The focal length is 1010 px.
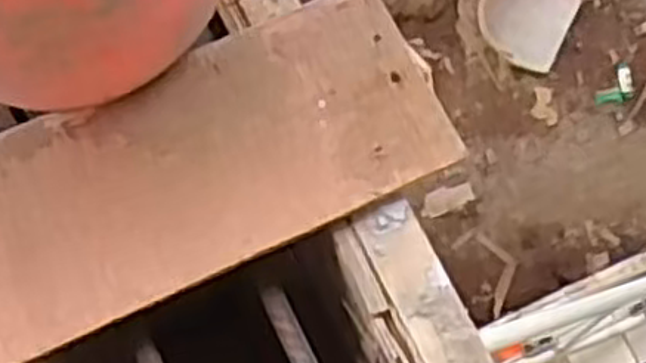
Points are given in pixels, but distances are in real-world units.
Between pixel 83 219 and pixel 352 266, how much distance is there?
0.493ft

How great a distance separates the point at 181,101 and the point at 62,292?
126 millimetres

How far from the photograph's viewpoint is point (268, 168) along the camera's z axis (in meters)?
0.562

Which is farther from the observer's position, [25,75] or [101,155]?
[101,155]

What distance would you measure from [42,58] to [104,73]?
0.042m

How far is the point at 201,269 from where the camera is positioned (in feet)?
1.793

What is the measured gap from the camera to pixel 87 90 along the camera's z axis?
1.769 feet

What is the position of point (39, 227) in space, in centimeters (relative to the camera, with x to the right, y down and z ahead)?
(-15.6, 2.5, 55.3)

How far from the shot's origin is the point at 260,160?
1.850 feet

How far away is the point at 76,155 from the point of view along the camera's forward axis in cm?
56.5

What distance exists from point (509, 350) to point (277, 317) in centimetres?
216.6

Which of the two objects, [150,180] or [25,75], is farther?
[150,180]

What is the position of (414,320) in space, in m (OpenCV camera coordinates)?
(0.050, 0.076, 0.550)

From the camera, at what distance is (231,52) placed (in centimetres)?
58.2

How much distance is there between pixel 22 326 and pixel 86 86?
0.435 ft

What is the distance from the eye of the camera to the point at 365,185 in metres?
0.559

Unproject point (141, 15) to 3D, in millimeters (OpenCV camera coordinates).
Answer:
(-92, -84, 515)

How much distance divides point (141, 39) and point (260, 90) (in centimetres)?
7.8

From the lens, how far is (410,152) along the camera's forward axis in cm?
56.7

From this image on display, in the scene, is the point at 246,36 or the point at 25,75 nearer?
the point at 25,75

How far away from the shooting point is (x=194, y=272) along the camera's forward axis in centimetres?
54.7
